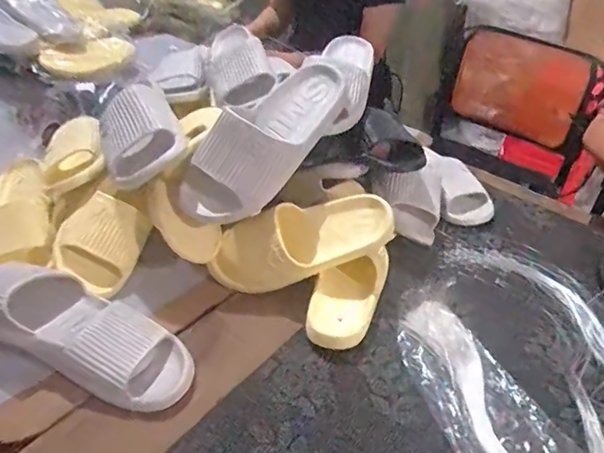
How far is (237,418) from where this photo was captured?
1.984 ft

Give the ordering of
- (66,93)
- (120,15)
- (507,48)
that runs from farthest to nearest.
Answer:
(507,48) > (120,15) > (66,93)

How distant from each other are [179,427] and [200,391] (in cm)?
5.0

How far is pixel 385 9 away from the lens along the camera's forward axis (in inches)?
55.47

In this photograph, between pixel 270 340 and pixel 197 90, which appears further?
pixel 197 90

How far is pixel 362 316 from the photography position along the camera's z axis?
712 mm

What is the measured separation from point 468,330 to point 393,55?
1774 mm

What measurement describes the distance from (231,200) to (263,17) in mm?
1017

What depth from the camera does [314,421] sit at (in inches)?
23.91

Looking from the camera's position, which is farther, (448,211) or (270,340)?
(448,211)

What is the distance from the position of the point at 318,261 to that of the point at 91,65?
88.0cm

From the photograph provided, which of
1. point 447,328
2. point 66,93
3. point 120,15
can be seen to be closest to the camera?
point 447,328

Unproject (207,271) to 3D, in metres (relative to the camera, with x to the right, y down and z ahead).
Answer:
(-0.132, 0.064, 0.757)

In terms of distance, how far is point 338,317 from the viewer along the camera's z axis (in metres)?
0.705

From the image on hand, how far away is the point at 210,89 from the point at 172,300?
1.191 ft

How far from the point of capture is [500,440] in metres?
0.575

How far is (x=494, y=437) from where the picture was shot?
1.894 feet

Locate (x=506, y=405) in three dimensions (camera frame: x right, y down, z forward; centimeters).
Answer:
(24.8, 21.7, 61.4)

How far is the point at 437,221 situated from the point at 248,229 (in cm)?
31.6

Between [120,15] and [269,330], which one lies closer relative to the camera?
[269,330]

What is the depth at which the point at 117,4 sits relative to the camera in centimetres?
160.7

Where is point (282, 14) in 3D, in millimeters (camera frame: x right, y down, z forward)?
(-54, -631, 1590)

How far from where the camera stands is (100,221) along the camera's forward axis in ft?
2.434
